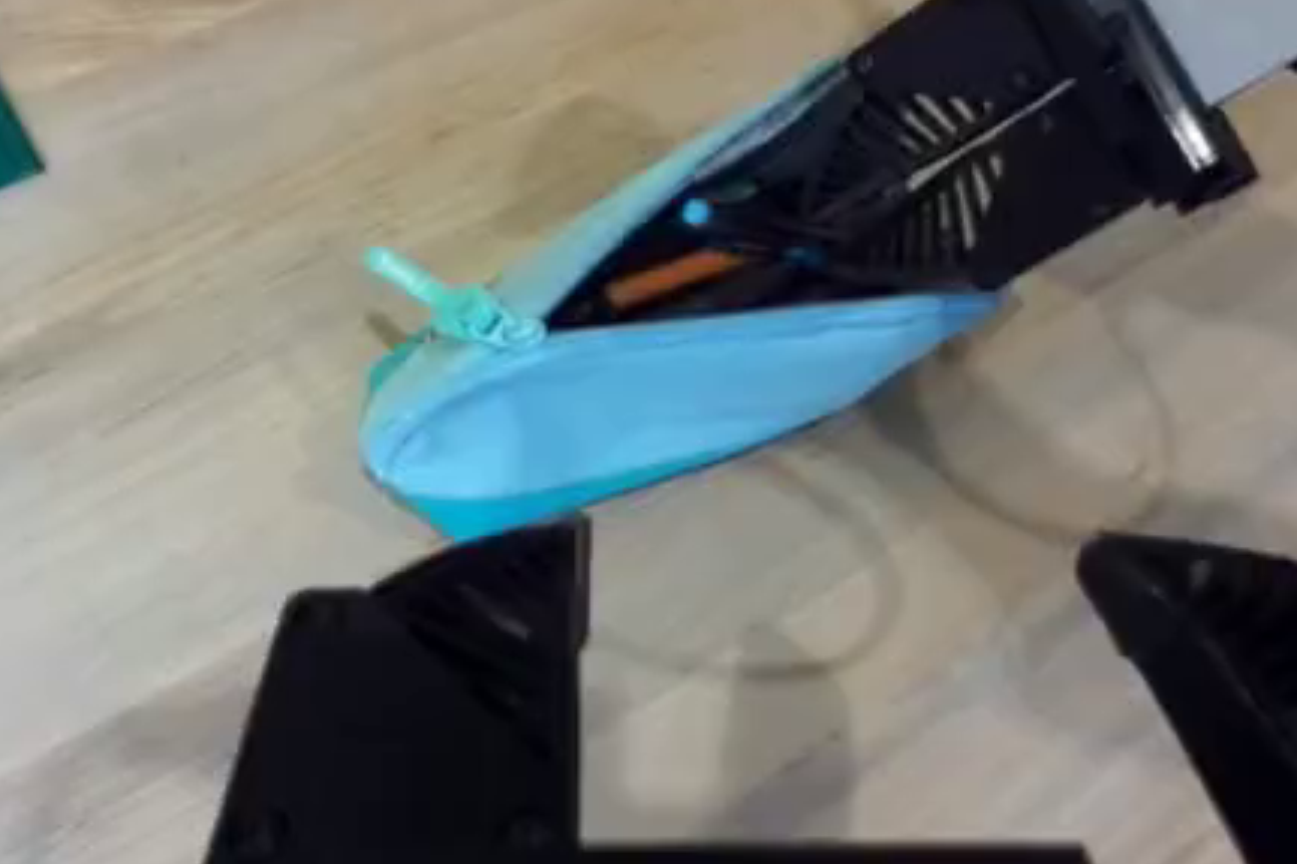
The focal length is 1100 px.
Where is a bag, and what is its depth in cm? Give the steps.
Position in the image: (576, 389)
Endpoints: (362, 431), (911, 207)
Size in the image = sqrt((911 - 362)**2 + (431 - 207)**2) = 593 px
True size ~ 19.3 cm
Distance from the camera = focal length * true size / size in the image = 1100 * 19.3 / 593 = 35.8 cm
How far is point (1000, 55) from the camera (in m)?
0.318
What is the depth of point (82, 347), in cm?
40.0
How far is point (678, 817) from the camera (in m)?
0.395
